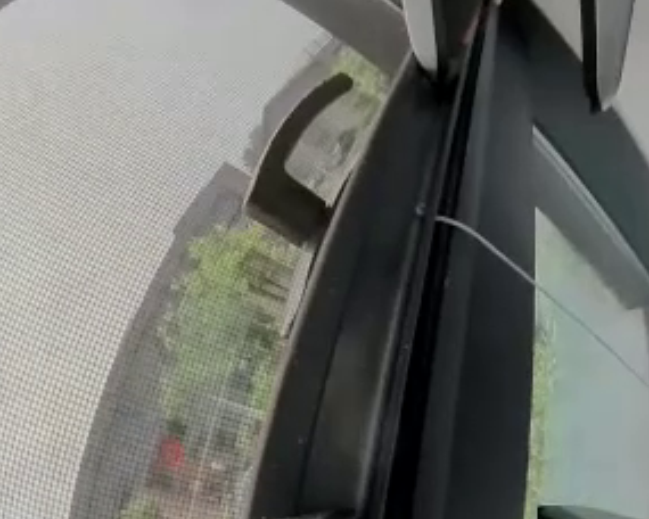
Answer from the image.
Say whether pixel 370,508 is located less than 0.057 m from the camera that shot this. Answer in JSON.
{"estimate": false}
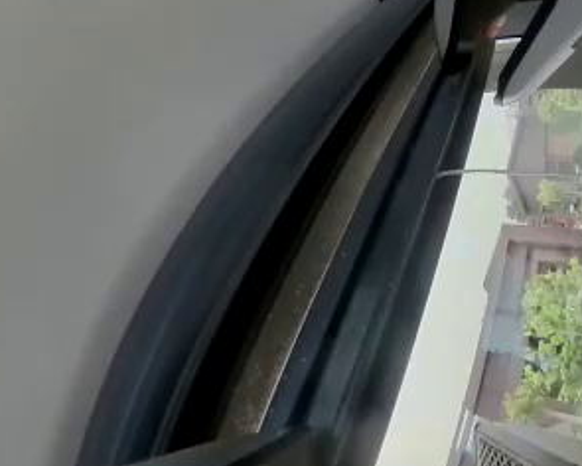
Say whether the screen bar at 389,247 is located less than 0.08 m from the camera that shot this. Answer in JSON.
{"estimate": false}
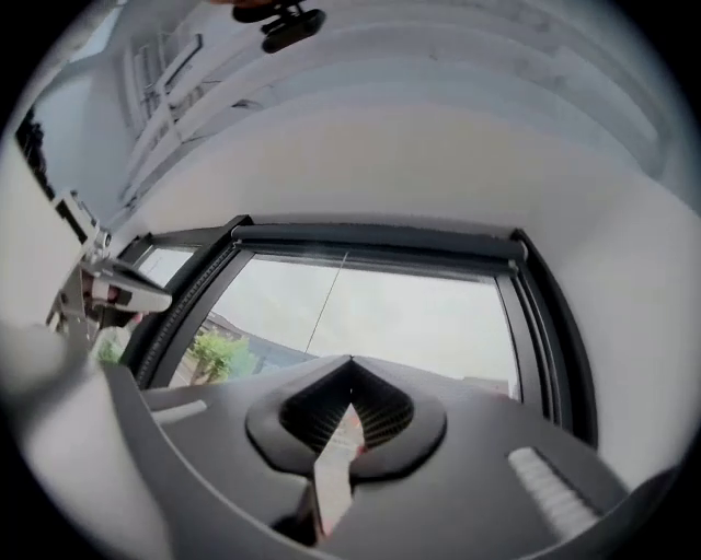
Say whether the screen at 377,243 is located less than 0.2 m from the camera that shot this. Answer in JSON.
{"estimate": false}
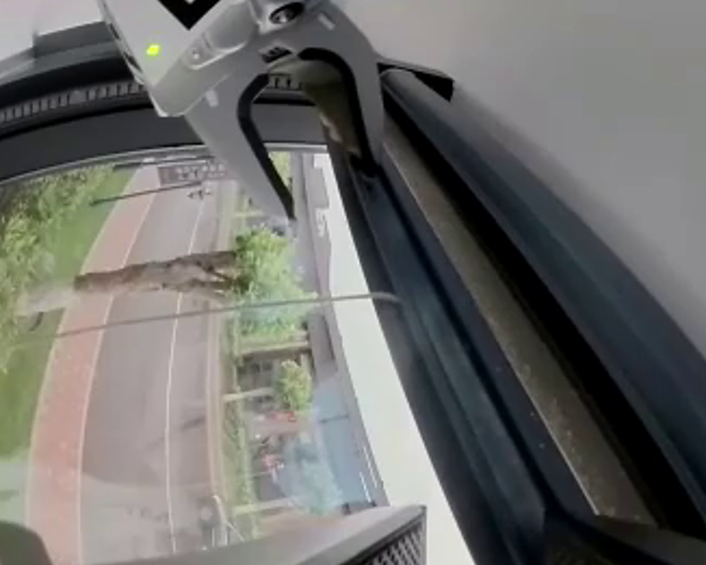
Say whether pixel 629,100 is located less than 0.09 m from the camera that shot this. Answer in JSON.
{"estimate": false}
